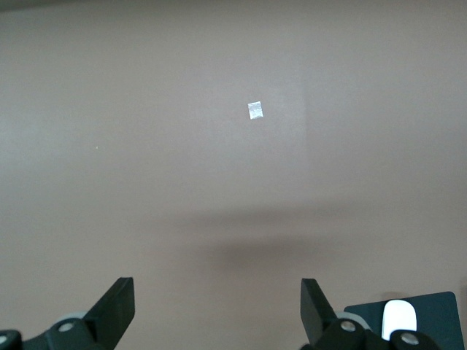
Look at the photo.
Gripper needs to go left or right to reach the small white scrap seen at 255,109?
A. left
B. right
B. right
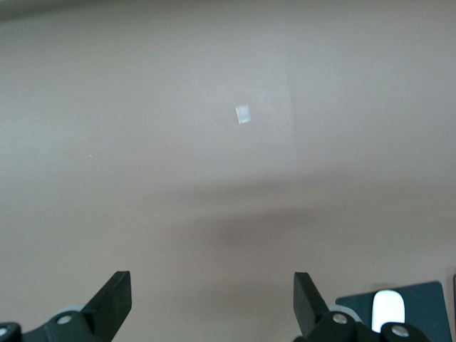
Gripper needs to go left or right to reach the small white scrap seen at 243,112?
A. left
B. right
B. right
